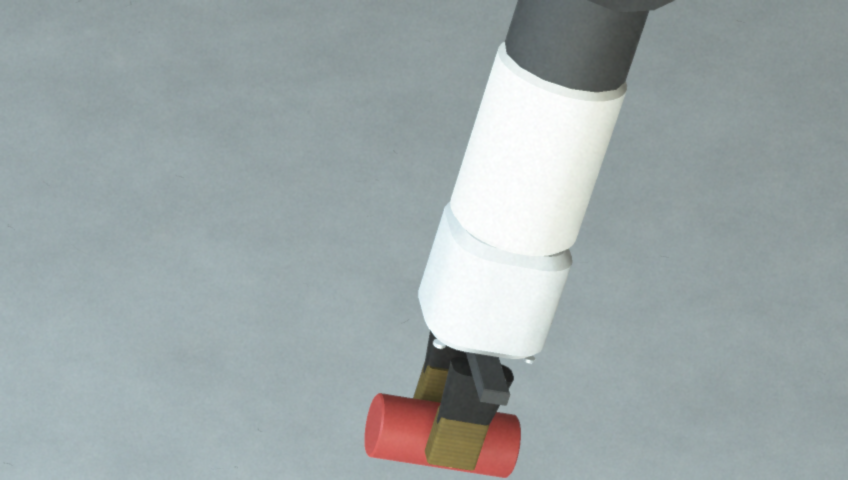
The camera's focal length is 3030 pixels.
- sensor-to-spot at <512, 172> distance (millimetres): 1143
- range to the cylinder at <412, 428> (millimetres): 1208
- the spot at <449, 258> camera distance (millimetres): 1168
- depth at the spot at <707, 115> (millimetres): 1887
